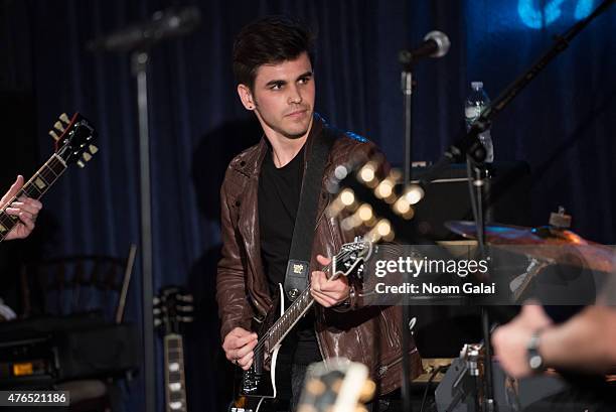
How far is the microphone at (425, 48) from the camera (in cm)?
530.3
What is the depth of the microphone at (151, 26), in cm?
496.6
